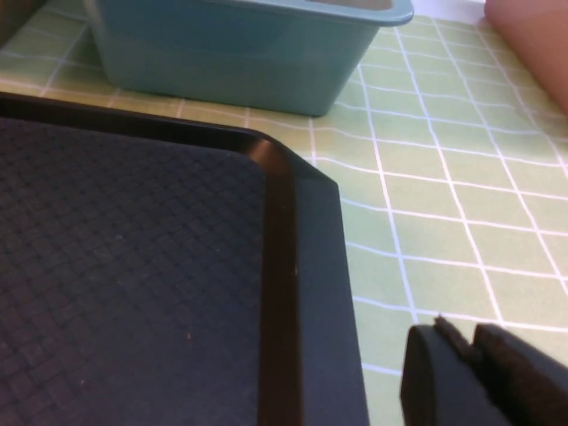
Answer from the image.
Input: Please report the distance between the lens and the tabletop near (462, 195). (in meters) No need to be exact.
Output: Depth: 0.35 meters.
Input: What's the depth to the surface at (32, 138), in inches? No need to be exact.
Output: Maybe 12 inches.
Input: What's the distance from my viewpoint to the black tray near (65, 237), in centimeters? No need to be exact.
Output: The camera is 25 centimeters from the black tray near (65, 237).
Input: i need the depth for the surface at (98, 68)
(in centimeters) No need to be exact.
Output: Estimated at 39 centimeters.
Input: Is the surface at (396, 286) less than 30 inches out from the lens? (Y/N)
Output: Y
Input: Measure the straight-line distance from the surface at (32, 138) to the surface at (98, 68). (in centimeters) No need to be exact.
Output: About 10 centimeters.
